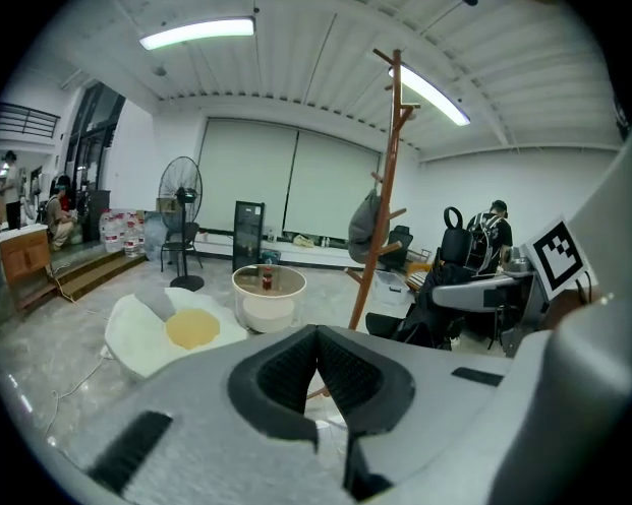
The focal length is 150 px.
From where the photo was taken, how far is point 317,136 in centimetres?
252.2

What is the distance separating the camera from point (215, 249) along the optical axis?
8.189 ft

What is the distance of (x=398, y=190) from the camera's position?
295.3 cm

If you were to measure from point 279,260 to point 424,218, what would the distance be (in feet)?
10.195

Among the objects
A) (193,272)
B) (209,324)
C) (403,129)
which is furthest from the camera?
(403,129)

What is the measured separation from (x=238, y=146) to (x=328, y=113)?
1760 millimetres

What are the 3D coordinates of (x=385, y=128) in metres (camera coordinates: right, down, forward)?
(1.350, -2.411, 2.340)

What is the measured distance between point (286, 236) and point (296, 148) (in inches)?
66.80

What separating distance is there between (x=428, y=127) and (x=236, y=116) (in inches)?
134.48

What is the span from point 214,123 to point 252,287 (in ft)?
10.421

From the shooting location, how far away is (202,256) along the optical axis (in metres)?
2.464

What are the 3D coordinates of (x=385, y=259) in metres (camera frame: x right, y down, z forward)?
(1.378, 0.144, 2.907)

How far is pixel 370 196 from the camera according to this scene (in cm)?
42.8

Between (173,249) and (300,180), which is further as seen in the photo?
(300,180)

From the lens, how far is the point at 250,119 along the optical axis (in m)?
2.150

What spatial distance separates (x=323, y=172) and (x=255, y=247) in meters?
1.889

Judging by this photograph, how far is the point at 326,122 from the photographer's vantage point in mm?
2293

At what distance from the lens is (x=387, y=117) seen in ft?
6.534

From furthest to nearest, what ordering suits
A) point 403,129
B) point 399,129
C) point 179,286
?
1. point 403,129
2. point 179,286
3. point 399,129

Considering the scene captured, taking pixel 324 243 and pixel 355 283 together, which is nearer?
pixel 355 283

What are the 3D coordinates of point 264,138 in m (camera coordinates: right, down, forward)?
(-0.948, -2.091, 2.340)

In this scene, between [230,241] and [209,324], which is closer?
[209,324]

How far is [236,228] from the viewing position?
1.949 metres
